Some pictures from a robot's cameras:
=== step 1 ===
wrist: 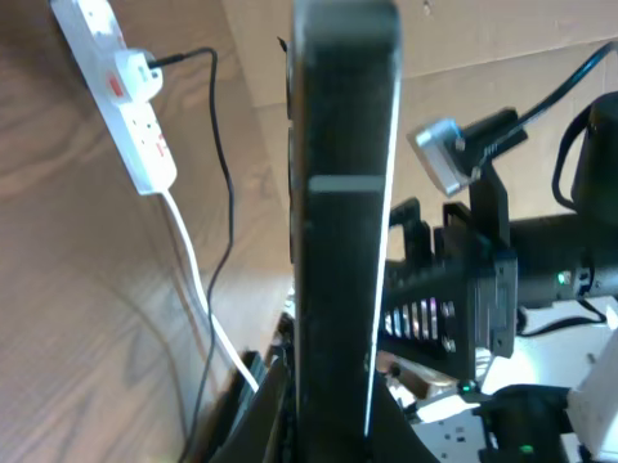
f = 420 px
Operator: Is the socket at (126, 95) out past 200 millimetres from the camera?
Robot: Yes.
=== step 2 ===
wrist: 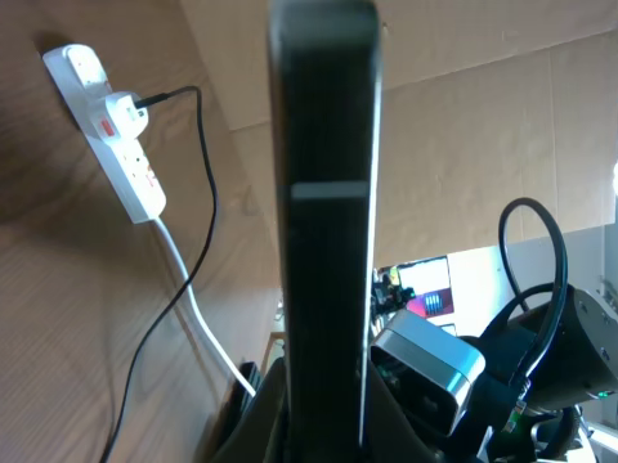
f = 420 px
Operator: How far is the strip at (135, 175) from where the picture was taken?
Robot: The camera is 513 millimetres from the strip at (135, 175).
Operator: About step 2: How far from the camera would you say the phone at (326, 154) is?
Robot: About 57 millimetres.
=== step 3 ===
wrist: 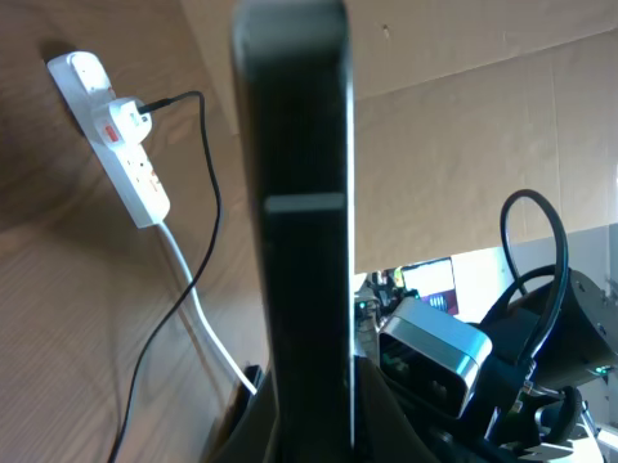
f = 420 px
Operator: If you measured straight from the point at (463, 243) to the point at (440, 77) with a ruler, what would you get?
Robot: That's roughly 377 millimetres.
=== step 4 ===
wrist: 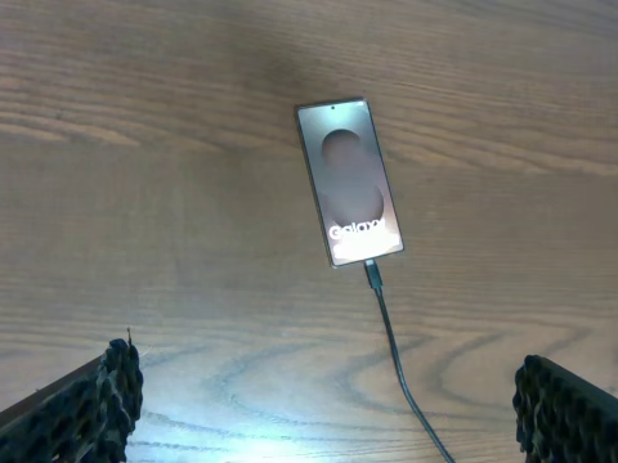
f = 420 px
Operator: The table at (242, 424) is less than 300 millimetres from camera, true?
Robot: No.
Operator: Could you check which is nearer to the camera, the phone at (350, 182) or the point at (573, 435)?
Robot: Going with the point at (573, 435).
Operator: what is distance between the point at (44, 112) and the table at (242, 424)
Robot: Around 329 millimetres, point to point.
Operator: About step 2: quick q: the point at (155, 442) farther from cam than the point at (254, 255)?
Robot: No.
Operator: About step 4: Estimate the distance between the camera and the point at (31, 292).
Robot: 362 millimetres.
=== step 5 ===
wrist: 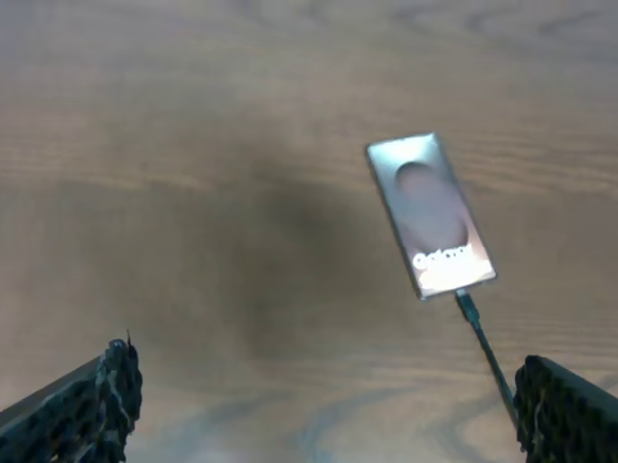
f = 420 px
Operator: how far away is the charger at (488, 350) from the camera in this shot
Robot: It's about 344 millimetres away.
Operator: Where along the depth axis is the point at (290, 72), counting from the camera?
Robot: I'd estimate 461 millimetres.
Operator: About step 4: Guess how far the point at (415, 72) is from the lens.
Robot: I'd say 458 millimetres.
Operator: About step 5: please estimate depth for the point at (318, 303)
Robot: That's 356 millimetres.
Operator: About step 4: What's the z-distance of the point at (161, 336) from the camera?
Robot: It's roughly 373 millimetres from the lens.
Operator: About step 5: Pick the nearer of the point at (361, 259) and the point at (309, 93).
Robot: The point at (361, 259) is nearer.
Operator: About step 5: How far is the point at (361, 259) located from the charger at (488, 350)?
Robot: Around 133 millimetres.
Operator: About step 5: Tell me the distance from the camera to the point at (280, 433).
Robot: Somewhere near 314 millimetres.
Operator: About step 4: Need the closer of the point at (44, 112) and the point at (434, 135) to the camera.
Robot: The point at (44, 112) is closer to the camera.
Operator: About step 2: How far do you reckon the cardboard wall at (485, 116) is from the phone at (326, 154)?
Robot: The distance is about 876 millimetres.
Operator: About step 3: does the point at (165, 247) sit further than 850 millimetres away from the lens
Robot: No.
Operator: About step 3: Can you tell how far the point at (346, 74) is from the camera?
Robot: It's roughly 47 millimetres from the lens.
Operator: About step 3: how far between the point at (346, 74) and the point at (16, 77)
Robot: Around 476 millimetres.
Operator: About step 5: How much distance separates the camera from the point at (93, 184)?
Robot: About 391 millimetres from the camera.
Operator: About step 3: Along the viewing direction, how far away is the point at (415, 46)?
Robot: 782 millimetres from the camera.
